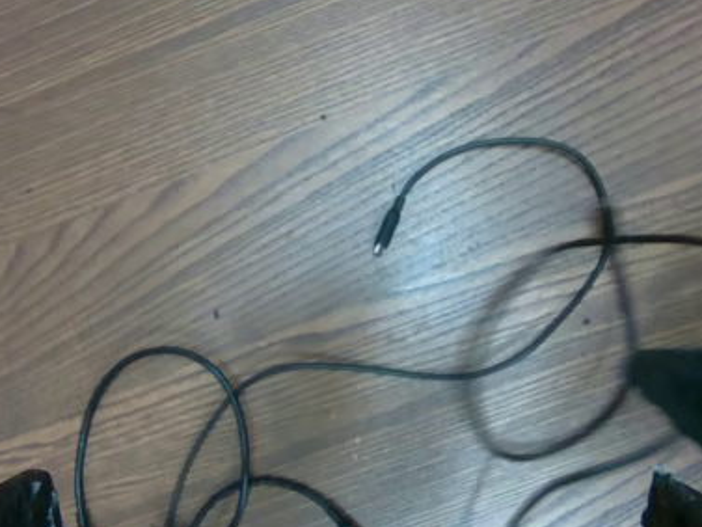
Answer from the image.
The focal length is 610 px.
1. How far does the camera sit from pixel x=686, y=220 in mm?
393 millimeters
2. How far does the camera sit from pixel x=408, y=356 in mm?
395 millimeters
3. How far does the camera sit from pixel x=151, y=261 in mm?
405 millimeters
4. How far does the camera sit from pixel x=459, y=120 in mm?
403 millimeters
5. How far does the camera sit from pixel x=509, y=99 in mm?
403 millimeters
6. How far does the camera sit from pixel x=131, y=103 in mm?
412 millimeters
